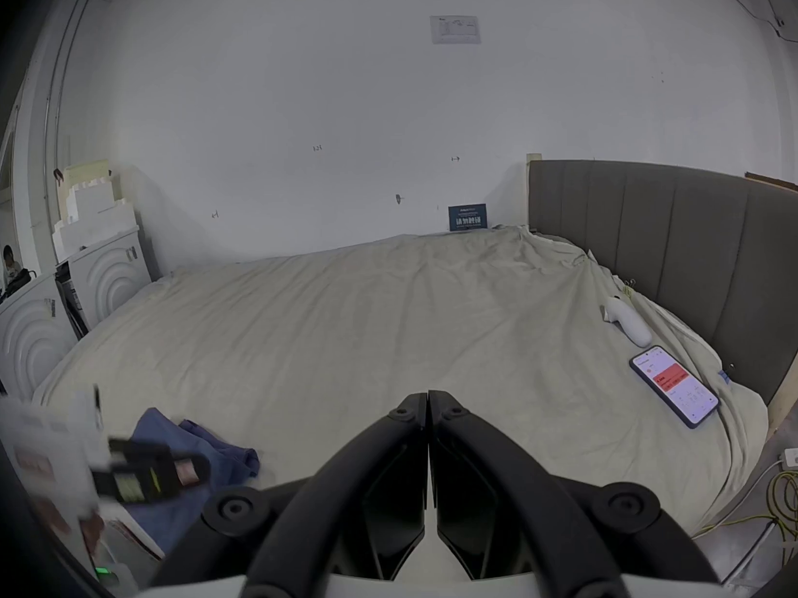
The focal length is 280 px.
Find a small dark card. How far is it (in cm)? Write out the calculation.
Location: (463, 216)
Edges: (449, 219), (486, 215)
Size in pixels = √((486 − 449)² + (219 − 215)²) = 37 px
True size ≈ 17.1 cm
Distance = focal length × true size ÷ size in pixels = 280 × 17.1 ÷ 37 = 129.4 cm
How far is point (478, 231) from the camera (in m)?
1.168
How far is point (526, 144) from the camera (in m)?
1.140
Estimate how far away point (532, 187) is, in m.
1.068
